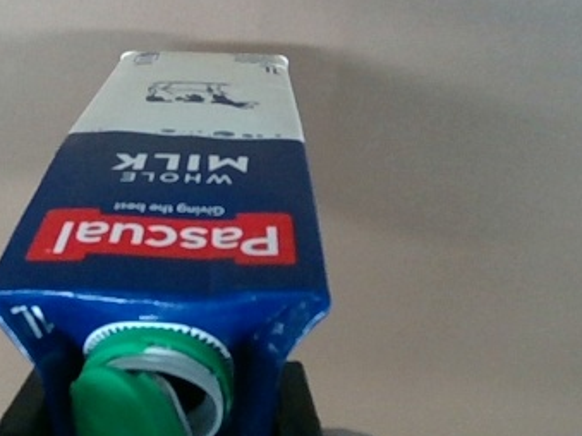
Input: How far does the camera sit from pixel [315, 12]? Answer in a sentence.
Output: Pixel [315, 12] appears at a camera distance of 0.357m.
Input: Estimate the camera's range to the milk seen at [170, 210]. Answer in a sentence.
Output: The milk seen at [170, 210] lies at roughly 0.152m from the camera.
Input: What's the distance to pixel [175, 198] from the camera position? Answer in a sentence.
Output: Along the camera's viewing axis, pixel [175, 198] is 0.157m out.
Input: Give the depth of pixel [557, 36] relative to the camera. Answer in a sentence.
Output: The estimated depth of pixel [557, 36] from the camera is 0.377m.
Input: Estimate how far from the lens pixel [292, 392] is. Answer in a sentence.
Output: From where the picture was taken, pixel [292, 392] is about 0.145m away.
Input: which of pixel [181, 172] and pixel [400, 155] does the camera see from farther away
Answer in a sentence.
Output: Between pixel [181, 172] and pixel [400, 155], the one lying at greater depth is pixel [400, 155].
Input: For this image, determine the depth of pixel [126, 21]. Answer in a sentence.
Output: The depth of pixel [126, 21] is 0.349m.
